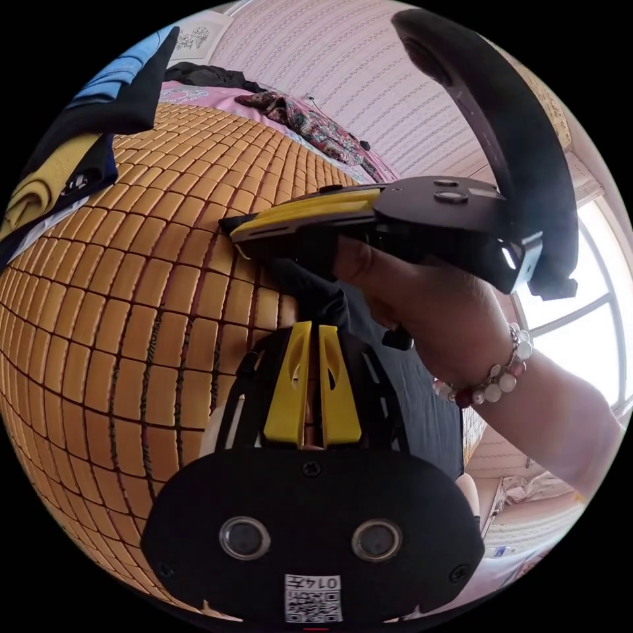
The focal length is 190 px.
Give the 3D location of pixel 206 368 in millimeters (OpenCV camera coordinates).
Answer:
(-84, 34, 119)

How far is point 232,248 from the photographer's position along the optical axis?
15.9 cm

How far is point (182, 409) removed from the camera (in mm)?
98

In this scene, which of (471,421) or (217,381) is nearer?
(217,381)

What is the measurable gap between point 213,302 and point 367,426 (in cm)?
14.1

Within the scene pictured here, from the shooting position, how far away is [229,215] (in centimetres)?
16.5

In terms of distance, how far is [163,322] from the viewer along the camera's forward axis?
109 mm

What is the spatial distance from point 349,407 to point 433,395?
0.350m

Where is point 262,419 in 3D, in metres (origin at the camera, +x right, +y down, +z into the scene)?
(-0.022, 0.037, 0.064)

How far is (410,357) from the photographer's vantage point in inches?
11.88

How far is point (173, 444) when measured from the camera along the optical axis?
85mm

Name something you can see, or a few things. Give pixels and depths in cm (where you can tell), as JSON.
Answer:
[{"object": "woven bamboo mat", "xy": [132, 277]}, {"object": "black short sleeve shirt", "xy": [422, 402], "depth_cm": 28.3}, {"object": "floral garment", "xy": [316, 128]}]

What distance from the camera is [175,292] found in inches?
4.70

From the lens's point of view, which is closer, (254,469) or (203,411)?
(254,469)

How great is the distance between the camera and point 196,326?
0.408 feet

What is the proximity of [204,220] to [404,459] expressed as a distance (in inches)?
8.93

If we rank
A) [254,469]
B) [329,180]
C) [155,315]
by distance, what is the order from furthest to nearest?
[329,180]
[155,315]
[254,469]

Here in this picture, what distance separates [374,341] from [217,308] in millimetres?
200
